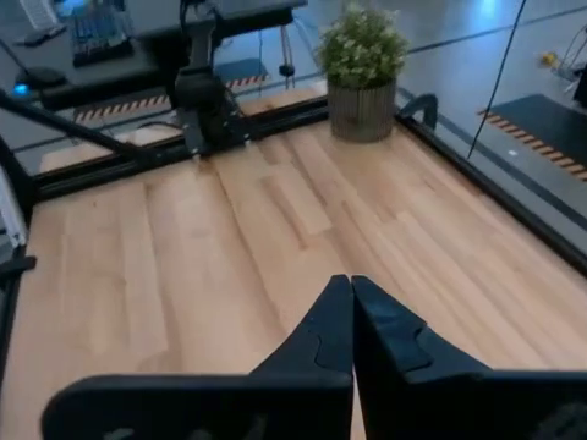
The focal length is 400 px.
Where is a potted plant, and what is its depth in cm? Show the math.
Location: (362, 44)
Edge pixels: (322, 67), (396, 80)
Apparent size = √((396 - 322)² + (80 - 67)²) = 75 px
Real size ≈ 13.6 cm
Distance = focal length · real size / apparent size = 400 · 13.6 / 75 = 72.5 cm
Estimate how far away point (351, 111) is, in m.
0.747
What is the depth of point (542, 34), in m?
3.422
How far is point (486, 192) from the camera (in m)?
0.654
